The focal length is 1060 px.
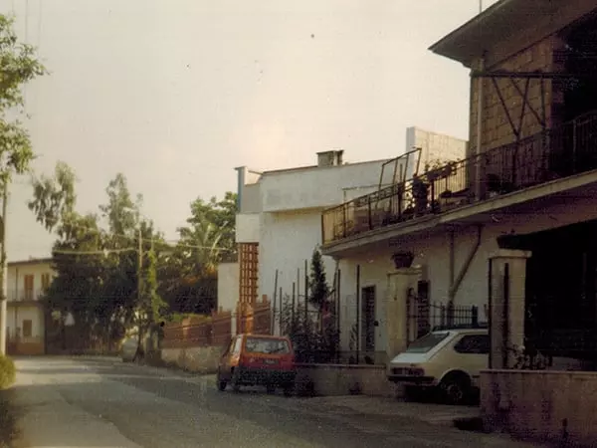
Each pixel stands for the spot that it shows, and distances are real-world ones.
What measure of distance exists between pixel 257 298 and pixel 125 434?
97.9 feet

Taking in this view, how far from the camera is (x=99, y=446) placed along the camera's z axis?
13.1 m

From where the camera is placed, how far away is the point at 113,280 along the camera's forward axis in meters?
72.9

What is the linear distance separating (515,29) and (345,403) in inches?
354

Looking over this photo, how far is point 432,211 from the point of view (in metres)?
24.8

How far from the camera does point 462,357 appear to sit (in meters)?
21.4

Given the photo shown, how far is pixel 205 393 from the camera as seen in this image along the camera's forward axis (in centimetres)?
2653

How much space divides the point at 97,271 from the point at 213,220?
912cm

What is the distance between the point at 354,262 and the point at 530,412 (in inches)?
716

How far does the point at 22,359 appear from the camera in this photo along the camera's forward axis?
61781 millimetres

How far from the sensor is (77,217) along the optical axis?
240 ft

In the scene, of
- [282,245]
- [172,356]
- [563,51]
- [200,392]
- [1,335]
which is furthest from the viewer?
[172,356]

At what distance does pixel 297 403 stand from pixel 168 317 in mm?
34916

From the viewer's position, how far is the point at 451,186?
2481 centimetres

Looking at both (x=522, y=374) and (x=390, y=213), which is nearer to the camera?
(x=522, y=374)

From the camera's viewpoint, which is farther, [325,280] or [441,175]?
[325,280]

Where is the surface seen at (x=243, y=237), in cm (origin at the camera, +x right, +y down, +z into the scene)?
(-235, 57, 4503)

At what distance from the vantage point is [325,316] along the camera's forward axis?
34.2 meters

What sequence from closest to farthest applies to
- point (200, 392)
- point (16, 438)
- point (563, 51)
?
point (16, 438)
point (563, 51)
point (200, 392)

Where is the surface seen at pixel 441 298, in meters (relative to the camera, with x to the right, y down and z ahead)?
(3.56, 1.85, 26.38)

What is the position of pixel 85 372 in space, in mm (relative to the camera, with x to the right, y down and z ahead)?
(-7934, 5530, 39312)

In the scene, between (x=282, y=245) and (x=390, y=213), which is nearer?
(x=390, y=213)

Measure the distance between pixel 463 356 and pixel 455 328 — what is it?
945mm
